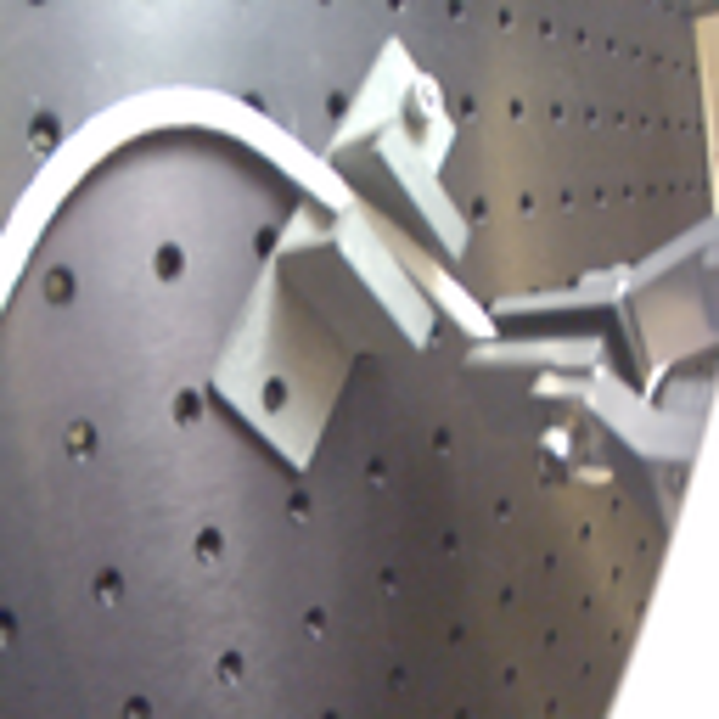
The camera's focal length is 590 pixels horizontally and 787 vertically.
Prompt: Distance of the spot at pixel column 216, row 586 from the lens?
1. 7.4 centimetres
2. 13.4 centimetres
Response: 2

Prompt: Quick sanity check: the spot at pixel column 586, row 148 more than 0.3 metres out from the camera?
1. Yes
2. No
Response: 2

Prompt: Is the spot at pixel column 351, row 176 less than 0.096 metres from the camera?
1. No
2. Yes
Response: 1

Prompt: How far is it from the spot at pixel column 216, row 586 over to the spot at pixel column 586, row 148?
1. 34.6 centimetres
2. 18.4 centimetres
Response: 2

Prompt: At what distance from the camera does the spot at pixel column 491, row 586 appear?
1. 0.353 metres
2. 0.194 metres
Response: 2

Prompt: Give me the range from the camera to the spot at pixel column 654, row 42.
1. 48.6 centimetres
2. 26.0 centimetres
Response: 2

